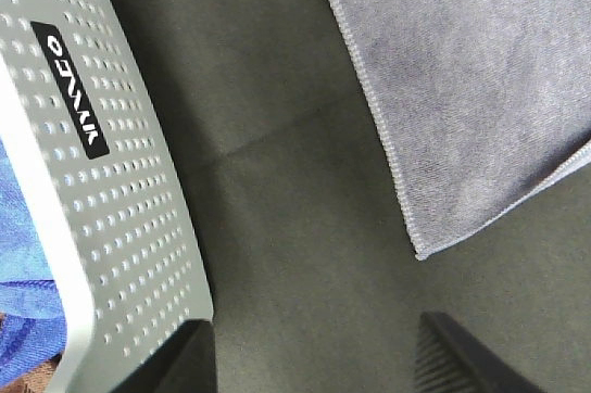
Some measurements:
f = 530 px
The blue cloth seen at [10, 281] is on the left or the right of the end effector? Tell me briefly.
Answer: Left, I think.
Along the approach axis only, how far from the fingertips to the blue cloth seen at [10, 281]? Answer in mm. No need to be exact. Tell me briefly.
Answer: The blue cloth seen at [10, 281] is 175mm ahead.
